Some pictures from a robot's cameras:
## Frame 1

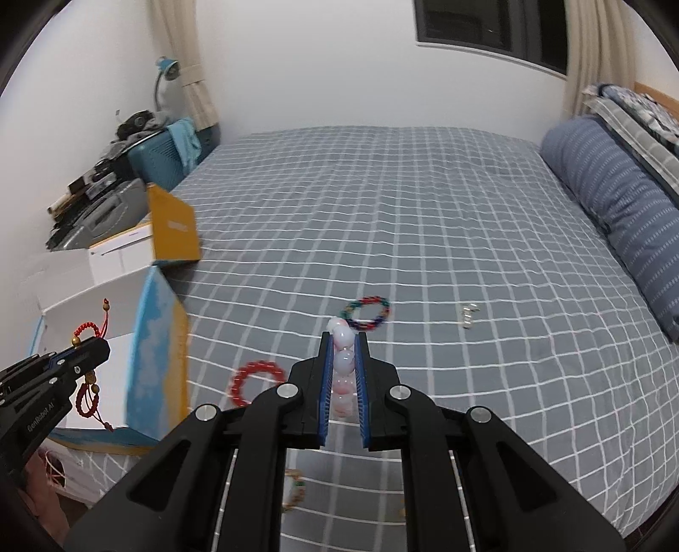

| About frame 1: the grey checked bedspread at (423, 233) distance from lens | 0.50 meters |
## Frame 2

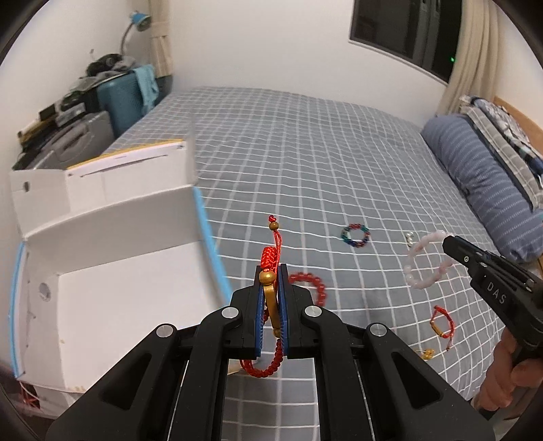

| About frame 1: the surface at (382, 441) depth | 0.06 meters |
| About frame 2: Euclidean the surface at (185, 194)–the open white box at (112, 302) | 0.21 meters |
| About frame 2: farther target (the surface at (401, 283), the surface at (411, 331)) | the surface at (401, 283) |
